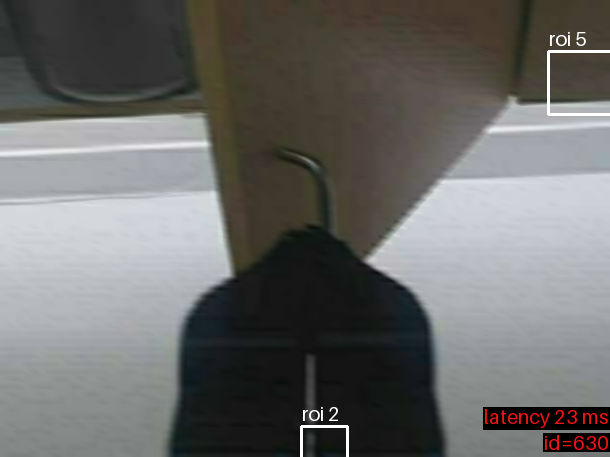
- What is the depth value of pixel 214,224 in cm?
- 94.0 cm
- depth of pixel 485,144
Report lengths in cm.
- 91.8 cm
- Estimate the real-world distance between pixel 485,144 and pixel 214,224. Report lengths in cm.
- 42.8 cm
